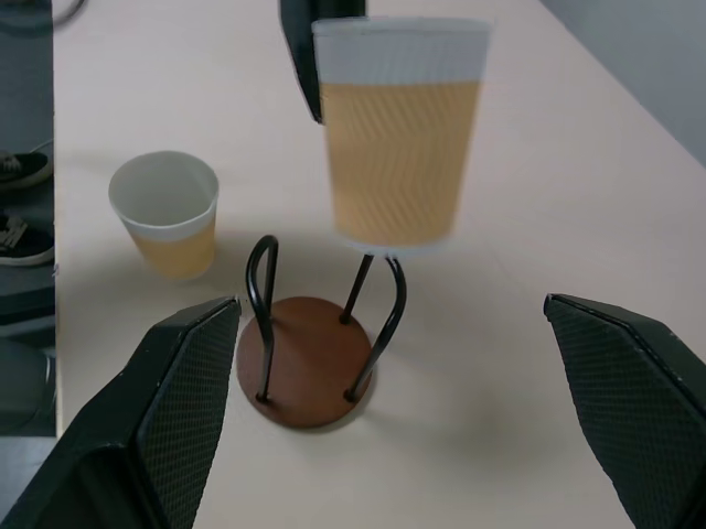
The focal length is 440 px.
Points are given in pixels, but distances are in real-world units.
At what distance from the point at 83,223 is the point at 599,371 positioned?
1.328ft

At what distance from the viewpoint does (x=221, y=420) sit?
0.09m

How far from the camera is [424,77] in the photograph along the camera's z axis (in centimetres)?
15.5

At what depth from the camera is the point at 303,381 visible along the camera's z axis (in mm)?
323

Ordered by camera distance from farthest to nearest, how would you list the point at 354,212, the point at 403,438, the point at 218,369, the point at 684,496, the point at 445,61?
the point at 403,438 > the point at 354,212 > the point at 445,61 > the point at 218,369 > the point at 684,496

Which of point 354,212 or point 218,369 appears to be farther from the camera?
point 354,212

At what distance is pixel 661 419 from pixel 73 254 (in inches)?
15.77

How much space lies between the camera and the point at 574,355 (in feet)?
0.30

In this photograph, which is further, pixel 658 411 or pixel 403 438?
pixel 403 438

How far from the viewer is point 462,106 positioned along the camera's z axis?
0.17m

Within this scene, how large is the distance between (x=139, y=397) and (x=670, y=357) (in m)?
0.08

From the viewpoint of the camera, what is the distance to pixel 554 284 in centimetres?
43.0

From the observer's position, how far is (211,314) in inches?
3.43

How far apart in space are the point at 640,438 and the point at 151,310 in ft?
1.11

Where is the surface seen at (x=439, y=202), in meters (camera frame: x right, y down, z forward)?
(0.040, -0.027, 0.189)

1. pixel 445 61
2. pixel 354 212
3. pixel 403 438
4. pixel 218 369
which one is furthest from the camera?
pixel 403 438

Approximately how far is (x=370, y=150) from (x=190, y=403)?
0.419 feet

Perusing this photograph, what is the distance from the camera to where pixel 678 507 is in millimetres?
64

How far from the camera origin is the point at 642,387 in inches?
2.73

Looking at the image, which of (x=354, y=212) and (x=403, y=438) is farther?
(x=403, y=438)

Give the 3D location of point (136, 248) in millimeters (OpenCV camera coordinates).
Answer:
(-179, -14, 369)

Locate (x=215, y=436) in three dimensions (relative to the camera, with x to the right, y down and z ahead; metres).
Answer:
(-0.026, 0.034, 0.085)

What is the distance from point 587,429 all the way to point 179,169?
0.31m
